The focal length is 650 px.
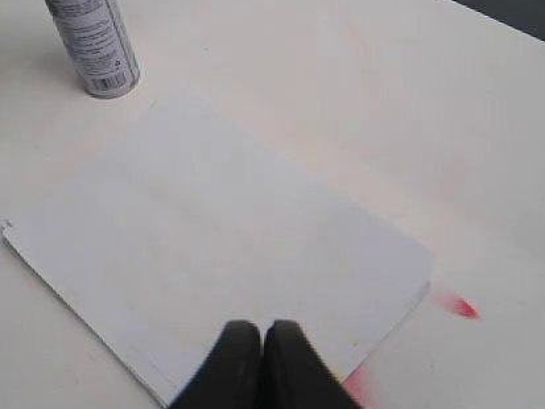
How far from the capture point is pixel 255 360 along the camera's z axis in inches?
3.88

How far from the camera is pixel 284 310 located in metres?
0.514

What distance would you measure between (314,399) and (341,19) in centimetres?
67.0

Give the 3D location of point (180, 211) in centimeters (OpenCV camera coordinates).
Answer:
(-8.3, 0.7, 57.8)

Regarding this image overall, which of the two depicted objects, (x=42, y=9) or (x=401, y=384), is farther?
(x=42, y=9)

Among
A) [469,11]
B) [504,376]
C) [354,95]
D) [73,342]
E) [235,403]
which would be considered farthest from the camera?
[469,11]

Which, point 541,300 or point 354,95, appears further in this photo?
point 354,95

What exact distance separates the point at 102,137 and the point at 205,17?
7.64 inches

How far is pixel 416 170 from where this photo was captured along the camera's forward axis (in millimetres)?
588

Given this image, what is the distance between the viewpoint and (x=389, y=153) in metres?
0.602

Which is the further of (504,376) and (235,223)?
(235,223)

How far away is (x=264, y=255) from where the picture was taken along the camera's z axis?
545 mm

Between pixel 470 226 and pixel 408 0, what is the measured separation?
0.295 meters

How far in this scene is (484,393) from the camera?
46.9cm

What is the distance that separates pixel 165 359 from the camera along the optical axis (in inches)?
19.55

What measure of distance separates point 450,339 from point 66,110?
43.4 centimetres

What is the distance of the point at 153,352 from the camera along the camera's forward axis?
1.643ft

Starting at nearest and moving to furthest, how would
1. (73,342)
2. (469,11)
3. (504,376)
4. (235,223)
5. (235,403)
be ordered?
(235,403)
(504,376)
(73,342)
(235,223)
(469,11)

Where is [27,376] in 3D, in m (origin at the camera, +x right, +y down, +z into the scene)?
(-0.191, 0.134, 0.499)

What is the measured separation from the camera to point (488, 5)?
3.262 feet

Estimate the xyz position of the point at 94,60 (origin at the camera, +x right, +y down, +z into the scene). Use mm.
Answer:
(-175, -142, 638)

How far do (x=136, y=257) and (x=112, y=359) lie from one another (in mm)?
91

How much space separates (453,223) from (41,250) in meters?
0.356
